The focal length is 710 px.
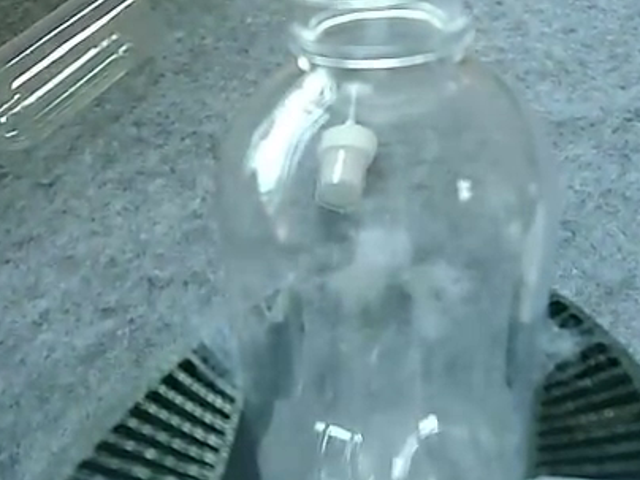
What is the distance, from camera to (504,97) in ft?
0.930

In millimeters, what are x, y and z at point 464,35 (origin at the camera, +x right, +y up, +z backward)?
(67, 95, -325)

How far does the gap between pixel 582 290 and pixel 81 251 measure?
0.600 ft

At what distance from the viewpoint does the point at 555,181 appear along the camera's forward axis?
0.825ft

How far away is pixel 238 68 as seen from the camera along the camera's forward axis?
1.129 feet

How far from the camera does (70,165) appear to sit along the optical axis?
0.316 metres

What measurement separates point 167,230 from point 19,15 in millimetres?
227

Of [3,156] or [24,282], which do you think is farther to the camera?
[3,156]

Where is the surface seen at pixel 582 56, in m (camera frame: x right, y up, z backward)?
(0.113, 0.079, -0.302)

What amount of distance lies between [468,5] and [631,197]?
0.473ft

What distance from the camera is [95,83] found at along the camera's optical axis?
0.357 metres

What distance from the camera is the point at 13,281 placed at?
0.903 ft

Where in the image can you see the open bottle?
[384, 273]

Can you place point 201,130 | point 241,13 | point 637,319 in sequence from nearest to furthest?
point 637,319 → point 201,130 → point 241,13

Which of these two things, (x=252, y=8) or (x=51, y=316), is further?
(x=252, y=8)

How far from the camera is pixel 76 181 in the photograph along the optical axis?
0.308 metres

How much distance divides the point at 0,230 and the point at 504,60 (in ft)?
0.738

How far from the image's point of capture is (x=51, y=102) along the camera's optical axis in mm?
353
